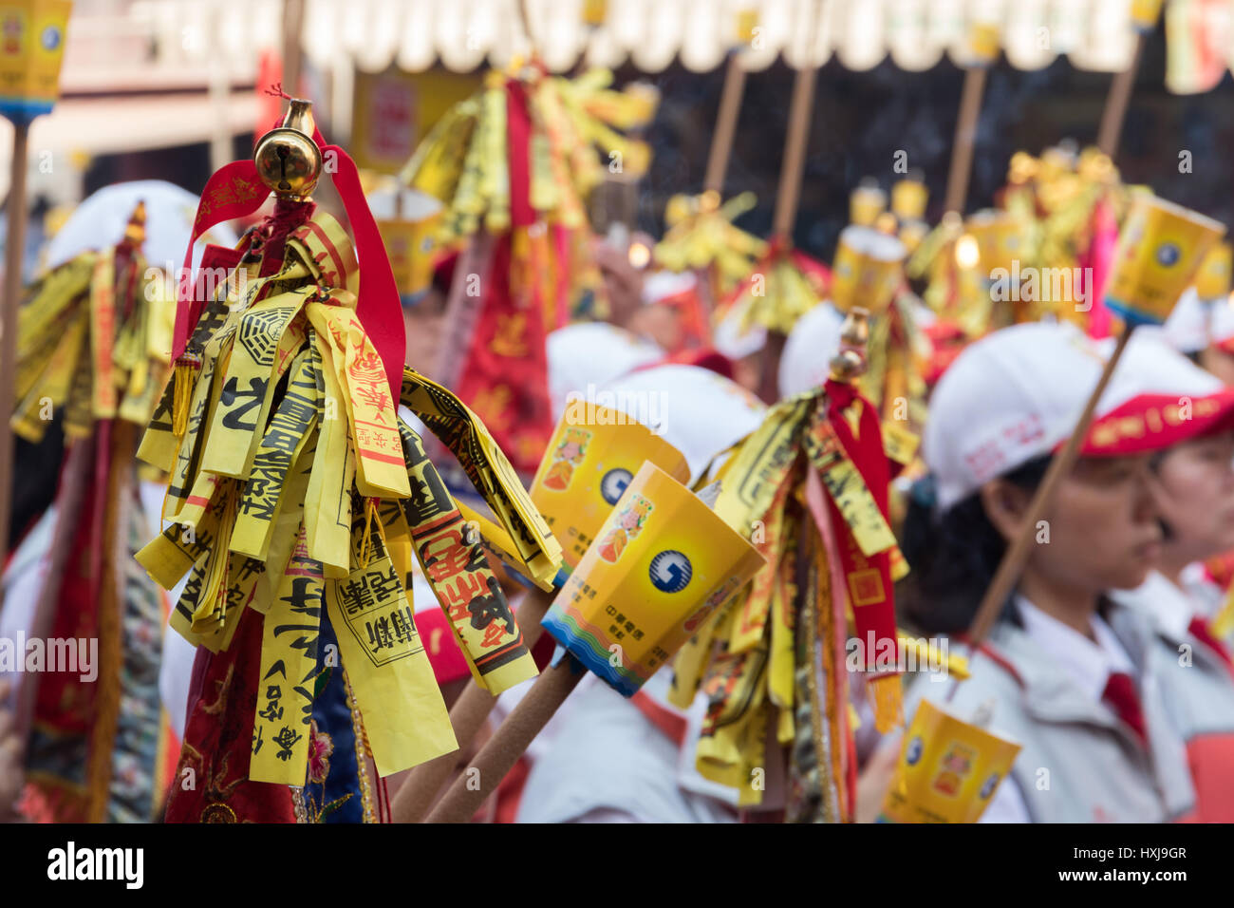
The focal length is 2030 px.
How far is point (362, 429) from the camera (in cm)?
113.2
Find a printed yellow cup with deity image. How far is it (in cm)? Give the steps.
Location: (649, 580)
Opposite edges: (585, 665), (706, 506)
Size in pixels = sqrt((706 - 585)**2 + (665 - 506)**2) = 200 px
Real size ~ 12.2 cm
Depth = focal length * real size / size in pixels = 2030 * 12.2 / 200 = 123.8 cm
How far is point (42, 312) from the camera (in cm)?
186.1
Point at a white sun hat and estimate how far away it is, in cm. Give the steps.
Location: (1031, 402)
Opposite edges: (922, 444), (1168, 352)
Size in pixels = sqrt((1168 - 922)**2 + (444 - 352)**2) = 263 px
Real size ~ 26.4 cm
Depth = focal length * real size / size in pixels = 2030 * 26.4 / 263 = 203.8 cm
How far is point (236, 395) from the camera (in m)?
1.138
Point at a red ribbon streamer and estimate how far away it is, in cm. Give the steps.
Location: (369, 254)
Opposite edges: (201, 194), (401, 308)
Size in pixels = sqrt((401 - 201)**2 + (308 - 194)**2) = 230 px
Real size ~ 13.6 cm
Depth = focal length * real size / size in pixels = 2030 * 13.6 / 230 = 120.0 cm
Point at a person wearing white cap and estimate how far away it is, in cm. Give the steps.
Location: (1062, 583)
Opposite edges: (1011, 328), (1093, 821)
Size in pixels = sqrt((1093 - 1011)**2 + (821 - 328)**2) = 500 px
Real size ~ 49.6 cm
Depth = focal length * real size / size in pixels = 2030 * 49.6 / 500 = 201.4 cm
